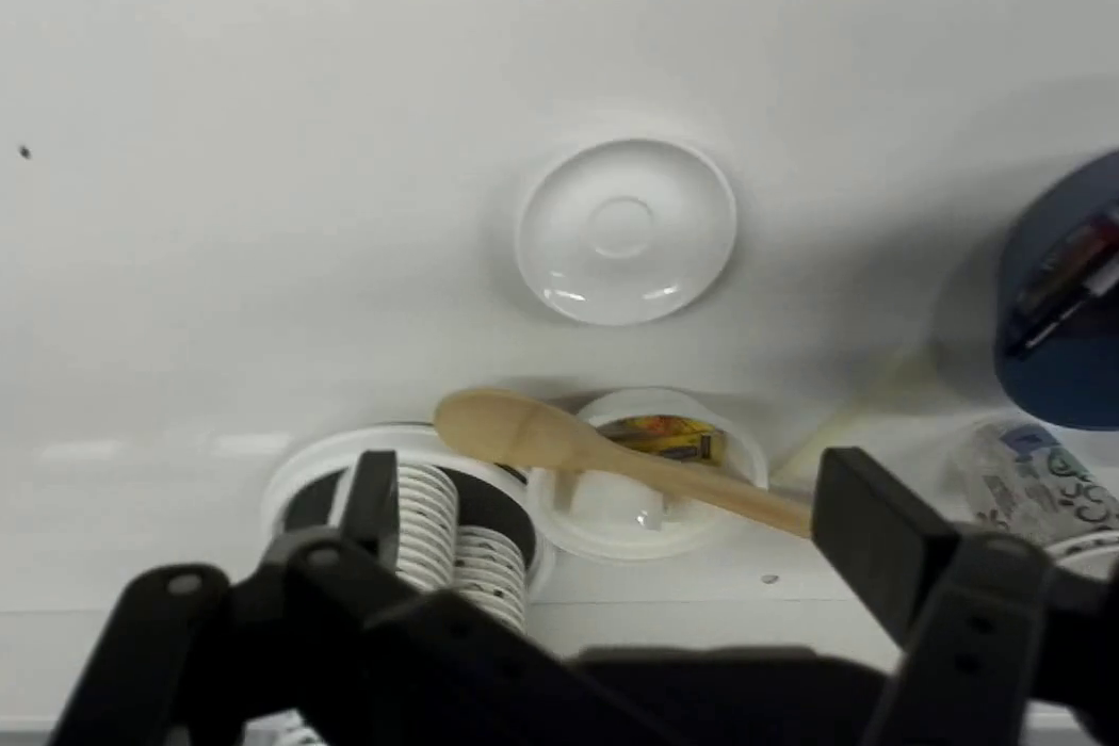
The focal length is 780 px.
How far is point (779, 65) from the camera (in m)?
0.38
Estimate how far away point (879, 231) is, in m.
0.44
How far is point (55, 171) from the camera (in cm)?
44.1
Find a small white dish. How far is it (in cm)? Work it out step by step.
Position in the image: (627, 225)
Edges: (516, 232), (735, 232)
Apparent size = 735 − 516 = 219 px
True size ≈ 12.0 cm
Depth = focal length × true size ÷ apparent size = 780 × 12.0 ÷ 219 = 42.7 cm
